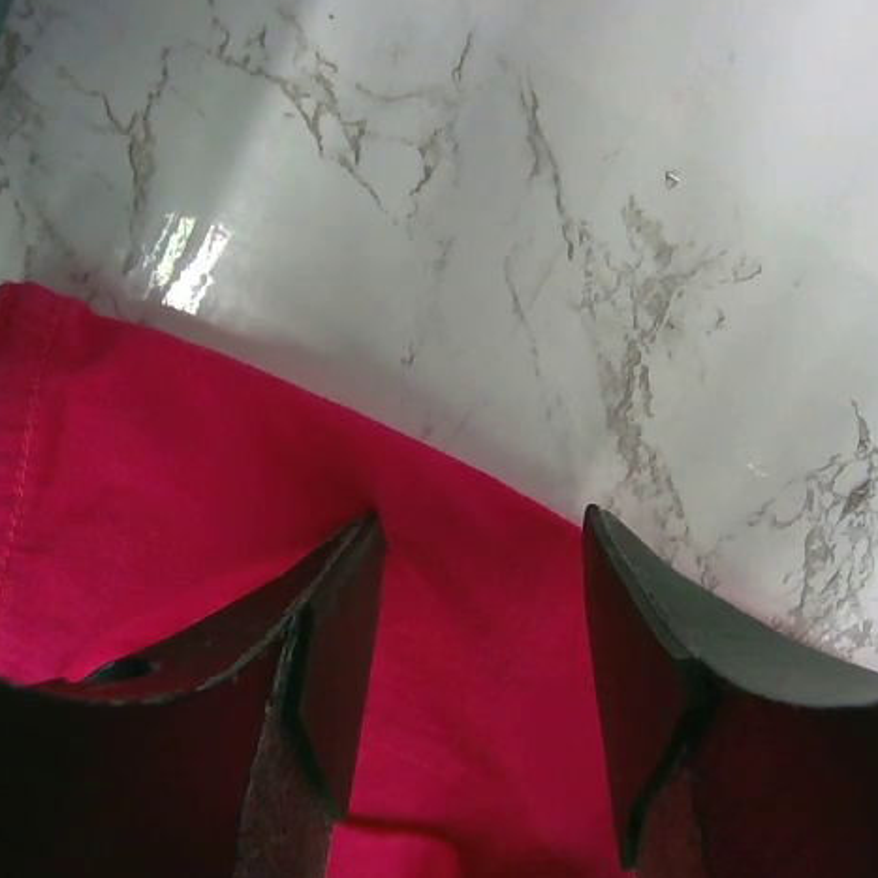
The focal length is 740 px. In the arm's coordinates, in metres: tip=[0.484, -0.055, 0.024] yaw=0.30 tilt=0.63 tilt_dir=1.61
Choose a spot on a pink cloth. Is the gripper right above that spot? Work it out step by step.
Pink cloth: pixel (113, 478)
Spot straight below the gripper: (475, 523)
Gap right in the picture ~ -0.068 m
Gap up in the picture ~ 0.016 m
Picture right, in the arm's axes = (cos(yaw), sin(yaw)) = (cos(0.30), sin(0.30)) = (0.955, 0.296)
Picture up, in the arm's axes = (-sin(yaw), cos(yaw)) = (-0.296, 0.955)
Move = gap right * picture right + gap up * picture up = -0.068 * (0.955, 0.296) + 0.016 * (-0.296, 0.955) = (-0.070, -0.005) m
New position = tip + move = (0.484, -0.055) + (-0.070, -0.005) = (0.414, -0.060) m
Length of the move = sqrt((-0.070)**2 + (-0.005)**2) = 0.070 m
Lined up (within 0.02 m)? 0.070 >= 0.02, so no
